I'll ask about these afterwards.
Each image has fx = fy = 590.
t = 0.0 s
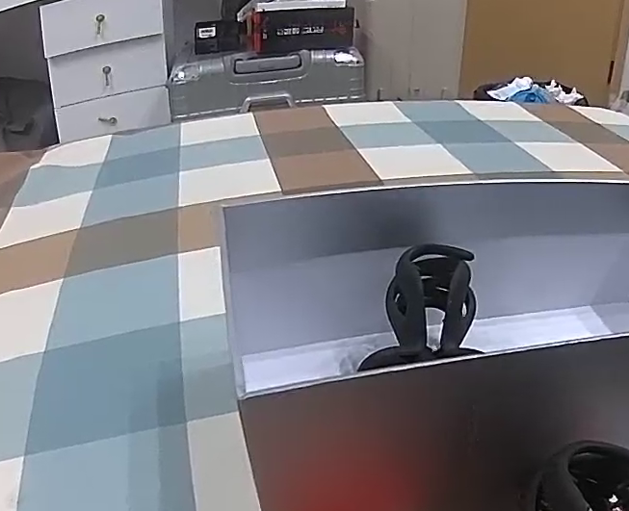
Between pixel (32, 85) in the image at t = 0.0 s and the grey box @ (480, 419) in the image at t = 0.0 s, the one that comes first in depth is the grey box @ (480, 419) in the image at t = 0.0 s.
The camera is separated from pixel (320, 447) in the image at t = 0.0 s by 0.124 m.
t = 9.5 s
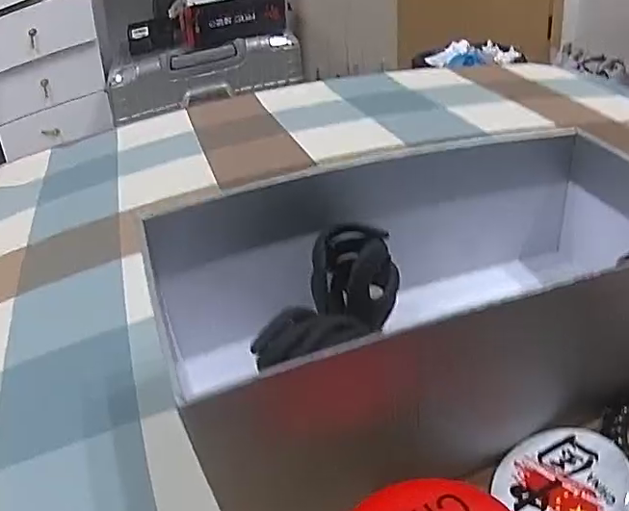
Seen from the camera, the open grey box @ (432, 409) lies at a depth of 0.144 m.
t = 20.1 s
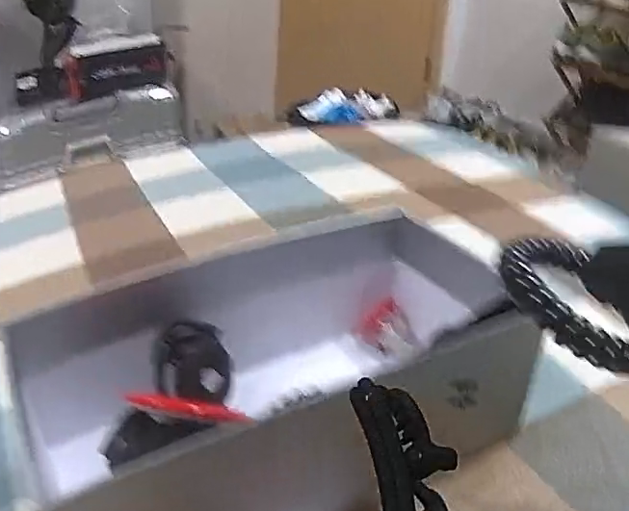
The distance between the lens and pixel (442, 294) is 0.258 m.
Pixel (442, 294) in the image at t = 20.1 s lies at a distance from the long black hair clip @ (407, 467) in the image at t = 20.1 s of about 0.144 m.
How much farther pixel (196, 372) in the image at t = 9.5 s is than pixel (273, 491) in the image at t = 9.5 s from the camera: 0.081 m.
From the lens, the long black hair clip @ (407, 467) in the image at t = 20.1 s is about 0.122 m away.
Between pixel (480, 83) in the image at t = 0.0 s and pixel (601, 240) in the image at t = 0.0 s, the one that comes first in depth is pixel (601, 240) in the image at t = 0.0 s.
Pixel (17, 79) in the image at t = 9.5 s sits 1.456 m from the camera.
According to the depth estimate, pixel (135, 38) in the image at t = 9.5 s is 1.416 m from the camera.
